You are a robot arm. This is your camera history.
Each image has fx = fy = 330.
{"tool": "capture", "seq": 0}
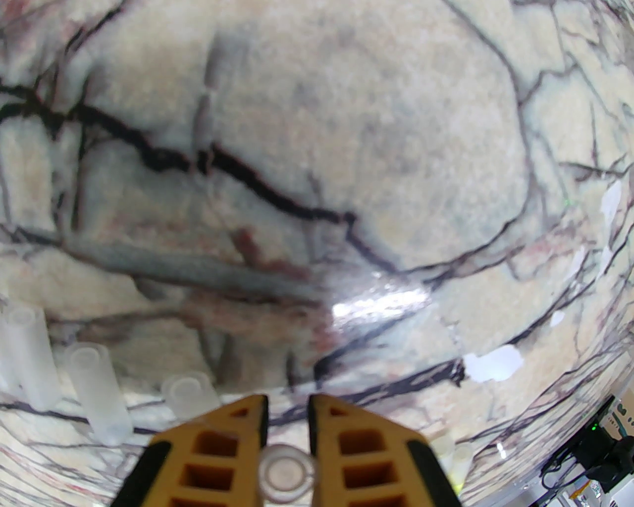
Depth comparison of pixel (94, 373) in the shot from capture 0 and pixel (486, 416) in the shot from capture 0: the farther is pixel (486, 416) in the shot from capture 0.
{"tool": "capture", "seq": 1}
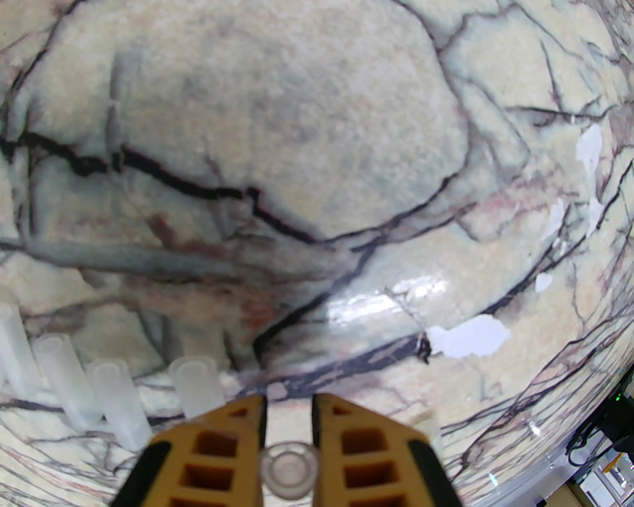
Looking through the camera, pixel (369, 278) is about ten centimetres away.
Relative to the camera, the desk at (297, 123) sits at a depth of eight centimetres.
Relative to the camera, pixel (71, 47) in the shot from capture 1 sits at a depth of seven centimetres.
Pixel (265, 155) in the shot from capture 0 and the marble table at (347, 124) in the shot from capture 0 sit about two centimetres from each other.
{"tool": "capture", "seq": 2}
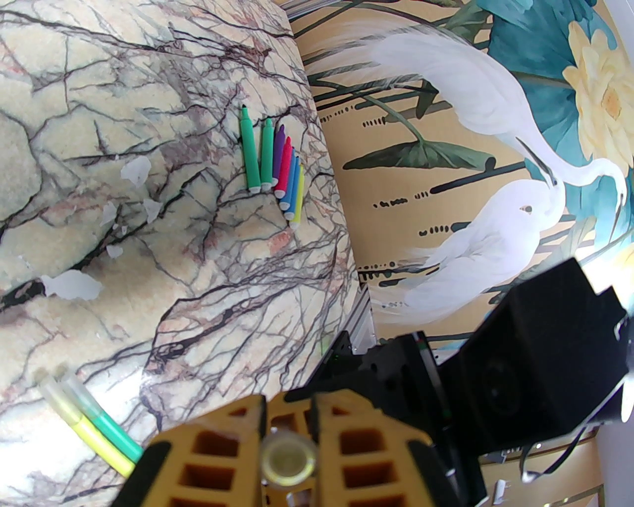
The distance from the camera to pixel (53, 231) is eighteen centimetres.
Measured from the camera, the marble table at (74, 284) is nineteen centimetres away.
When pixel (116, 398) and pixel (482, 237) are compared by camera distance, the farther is pixel (482, 237).
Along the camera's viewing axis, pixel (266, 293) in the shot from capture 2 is forty-one centimetres out.
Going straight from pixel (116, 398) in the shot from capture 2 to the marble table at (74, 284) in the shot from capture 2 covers nine centimetres.
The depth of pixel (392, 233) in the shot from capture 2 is seventy-five centimetres.
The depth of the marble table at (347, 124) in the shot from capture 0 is eight centimetres.
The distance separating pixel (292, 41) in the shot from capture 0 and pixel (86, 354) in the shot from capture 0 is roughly ten centimetres.
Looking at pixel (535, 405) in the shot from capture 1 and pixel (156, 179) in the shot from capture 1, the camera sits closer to pixel (156, 179) in the shot from capture 1.
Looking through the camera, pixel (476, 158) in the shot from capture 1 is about nine centimetres away.
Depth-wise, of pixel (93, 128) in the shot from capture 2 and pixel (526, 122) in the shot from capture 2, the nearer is pixel (93, 128) in the shot from capture 2.
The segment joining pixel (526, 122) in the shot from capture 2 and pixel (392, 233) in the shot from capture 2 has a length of forty-three centimetres.
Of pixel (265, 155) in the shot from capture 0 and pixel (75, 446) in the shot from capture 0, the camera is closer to pixel (265, 155) in the shot from capture 0.
